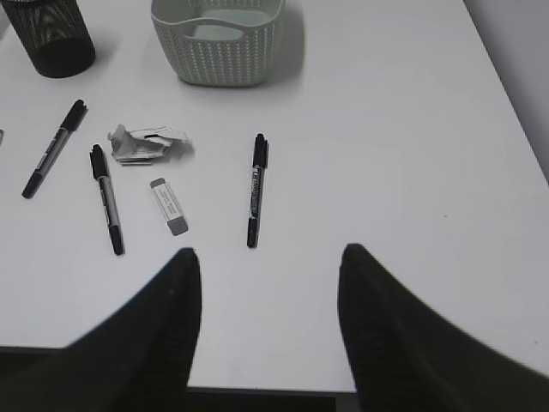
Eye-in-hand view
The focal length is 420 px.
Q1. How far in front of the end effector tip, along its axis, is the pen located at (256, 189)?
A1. 27.5 cm

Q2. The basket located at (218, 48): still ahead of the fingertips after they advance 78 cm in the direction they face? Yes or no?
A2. no

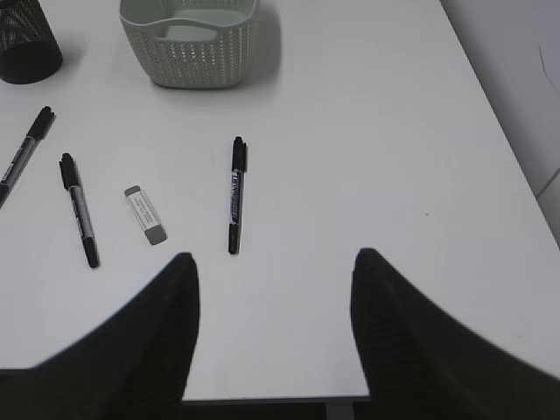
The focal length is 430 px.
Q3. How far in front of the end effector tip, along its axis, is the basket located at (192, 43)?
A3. 37.7 cm

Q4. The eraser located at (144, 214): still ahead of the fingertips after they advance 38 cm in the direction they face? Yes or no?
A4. no

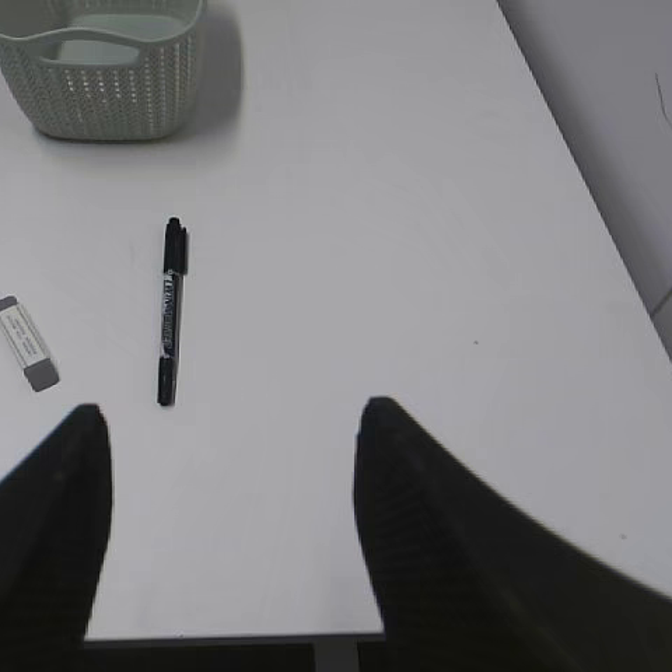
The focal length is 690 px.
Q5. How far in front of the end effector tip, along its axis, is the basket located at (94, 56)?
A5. 39.6 cm

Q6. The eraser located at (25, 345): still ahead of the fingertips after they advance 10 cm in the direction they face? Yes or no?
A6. yes

